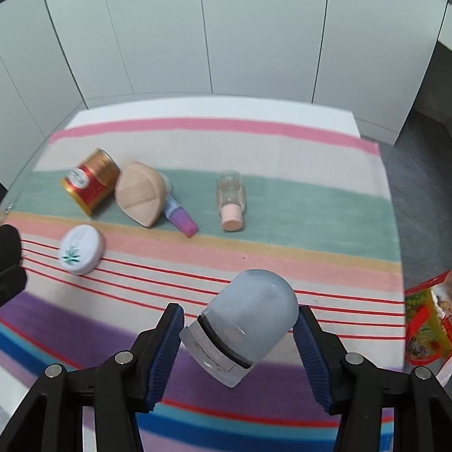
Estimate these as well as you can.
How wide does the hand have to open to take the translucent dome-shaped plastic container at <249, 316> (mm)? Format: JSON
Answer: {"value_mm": 35}
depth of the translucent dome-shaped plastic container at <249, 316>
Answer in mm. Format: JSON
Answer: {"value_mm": 105}
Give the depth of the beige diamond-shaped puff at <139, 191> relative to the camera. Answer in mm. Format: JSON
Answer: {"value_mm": 229}
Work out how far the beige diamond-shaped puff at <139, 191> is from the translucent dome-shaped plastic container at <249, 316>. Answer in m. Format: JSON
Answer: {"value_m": 0.182}
